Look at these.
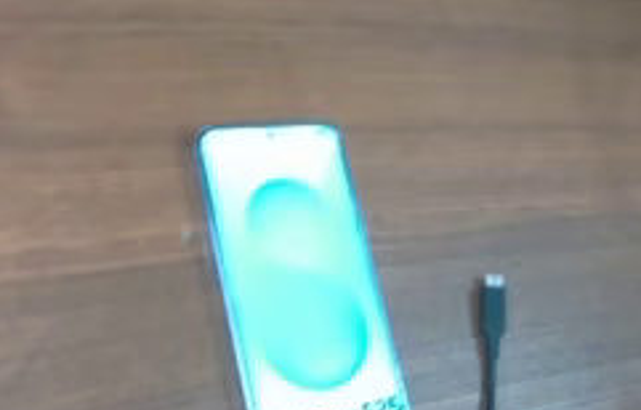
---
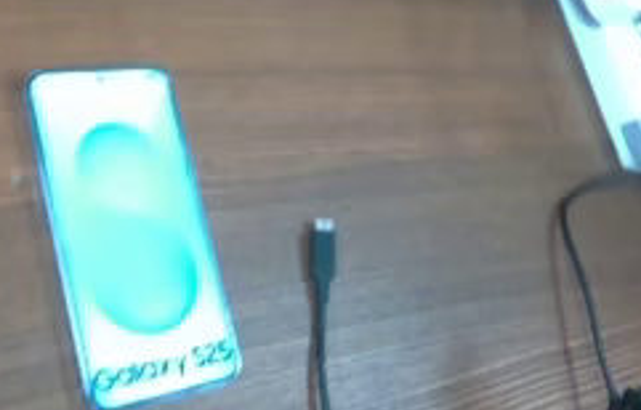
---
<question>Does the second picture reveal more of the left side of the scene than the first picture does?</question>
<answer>No.</answer>
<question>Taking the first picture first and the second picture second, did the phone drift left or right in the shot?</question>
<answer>Left.</answer>
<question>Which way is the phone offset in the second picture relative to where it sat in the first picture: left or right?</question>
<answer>Left.</answer>
